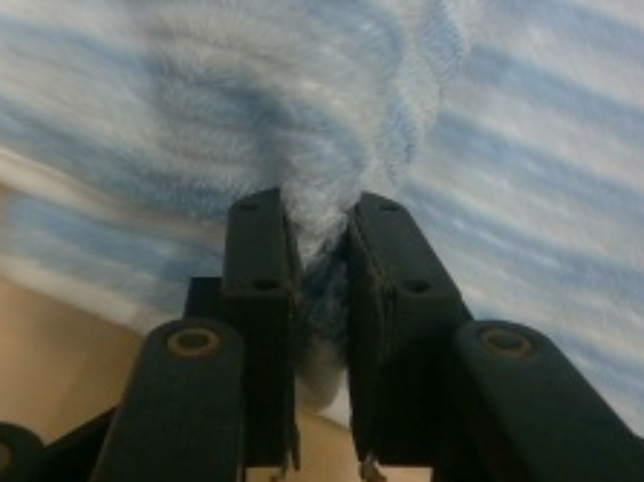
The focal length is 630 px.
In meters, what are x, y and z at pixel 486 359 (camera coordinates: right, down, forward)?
(0.018, 0.013, 0.072)

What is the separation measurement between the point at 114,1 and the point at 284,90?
57 mm

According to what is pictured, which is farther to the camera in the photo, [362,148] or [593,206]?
[593,206]

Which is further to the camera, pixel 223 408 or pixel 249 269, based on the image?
pixel 249 269

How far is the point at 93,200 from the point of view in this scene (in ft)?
0.437

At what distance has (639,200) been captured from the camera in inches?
5.65

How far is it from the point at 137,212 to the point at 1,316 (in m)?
0.040

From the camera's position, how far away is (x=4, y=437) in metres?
0.059

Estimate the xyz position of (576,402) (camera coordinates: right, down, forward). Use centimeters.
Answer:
(2.5, 1.6, 6.6)

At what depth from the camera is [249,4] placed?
13.4 centimetres

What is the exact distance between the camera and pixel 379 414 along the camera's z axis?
3.21 inches

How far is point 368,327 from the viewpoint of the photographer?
3.43 inches

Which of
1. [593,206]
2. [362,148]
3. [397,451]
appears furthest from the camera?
[593,206]

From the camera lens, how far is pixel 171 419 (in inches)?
2.37

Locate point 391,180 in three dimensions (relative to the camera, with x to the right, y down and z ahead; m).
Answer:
(0.014, -0.013, 0.136)

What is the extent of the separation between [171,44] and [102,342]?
0.067m

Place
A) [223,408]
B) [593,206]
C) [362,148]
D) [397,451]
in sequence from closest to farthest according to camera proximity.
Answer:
[223,408]
[397,451]
[362,148]
[593,206]

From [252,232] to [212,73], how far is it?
5.1cm

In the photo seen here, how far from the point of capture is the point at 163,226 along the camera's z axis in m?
0.131

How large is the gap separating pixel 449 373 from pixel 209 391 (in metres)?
0.029

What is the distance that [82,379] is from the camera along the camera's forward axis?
5.32 inches

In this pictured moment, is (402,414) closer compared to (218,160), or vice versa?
(402,414)

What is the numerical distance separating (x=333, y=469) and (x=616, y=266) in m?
0.074
